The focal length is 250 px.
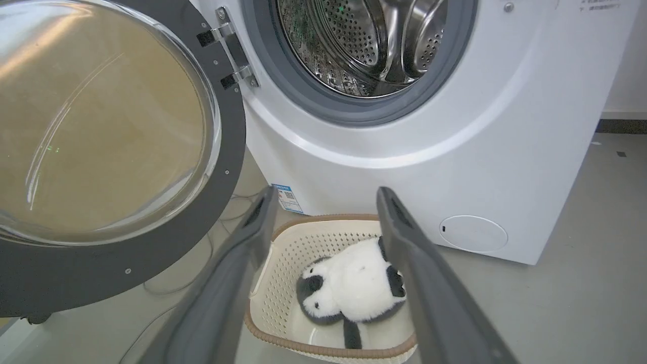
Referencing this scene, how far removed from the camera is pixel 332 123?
0.465 metres

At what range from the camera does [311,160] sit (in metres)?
0.535

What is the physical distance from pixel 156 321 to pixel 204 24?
2.282 feet

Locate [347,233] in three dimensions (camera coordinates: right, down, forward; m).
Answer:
(0.053, 0.116, 0.525)

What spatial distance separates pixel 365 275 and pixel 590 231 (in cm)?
48.7

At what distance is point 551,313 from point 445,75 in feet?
1.464

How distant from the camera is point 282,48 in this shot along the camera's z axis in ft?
1.531

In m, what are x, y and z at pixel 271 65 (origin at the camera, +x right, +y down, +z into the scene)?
(-0.091, -0.203, 0.444)

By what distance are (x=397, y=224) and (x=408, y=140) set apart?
1.155 ft

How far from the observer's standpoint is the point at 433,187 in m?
0.428

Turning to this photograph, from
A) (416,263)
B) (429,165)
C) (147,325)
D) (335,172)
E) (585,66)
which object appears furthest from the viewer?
(147,325)

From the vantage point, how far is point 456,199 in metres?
0.425

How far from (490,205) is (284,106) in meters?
0.407

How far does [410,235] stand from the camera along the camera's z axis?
0.273ft

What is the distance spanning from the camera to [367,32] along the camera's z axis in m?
0.666

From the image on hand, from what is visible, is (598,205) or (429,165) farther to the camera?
(598,205)

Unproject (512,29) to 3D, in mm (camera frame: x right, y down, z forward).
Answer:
(207, -162, 259)

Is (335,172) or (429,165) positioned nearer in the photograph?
(429,165)

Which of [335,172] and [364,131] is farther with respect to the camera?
[335,172]

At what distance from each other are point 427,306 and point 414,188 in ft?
1.351

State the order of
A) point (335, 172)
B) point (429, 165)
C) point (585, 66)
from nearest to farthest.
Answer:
point (585, 66) < point (429, 165) < point (335, 172)

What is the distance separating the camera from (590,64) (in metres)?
0.233

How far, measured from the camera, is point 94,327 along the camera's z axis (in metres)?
0.656
